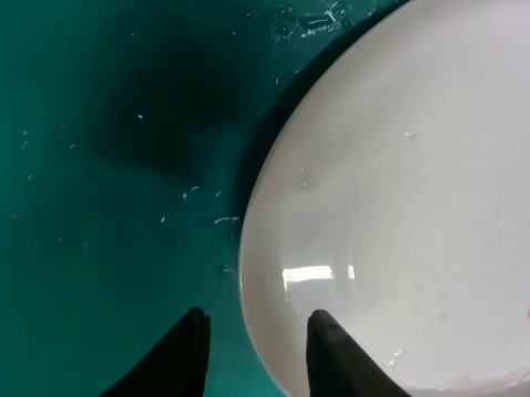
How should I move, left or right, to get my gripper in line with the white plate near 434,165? right
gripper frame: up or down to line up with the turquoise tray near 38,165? up
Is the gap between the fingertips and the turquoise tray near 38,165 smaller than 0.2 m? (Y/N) Y
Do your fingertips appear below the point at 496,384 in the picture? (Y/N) N
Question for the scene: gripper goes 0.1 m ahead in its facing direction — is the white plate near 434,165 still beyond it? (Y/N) N
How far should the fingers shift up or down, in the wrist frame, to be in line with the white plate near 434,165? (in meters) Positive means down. -0.028
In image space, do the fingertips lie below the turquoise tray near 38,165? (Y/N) Y
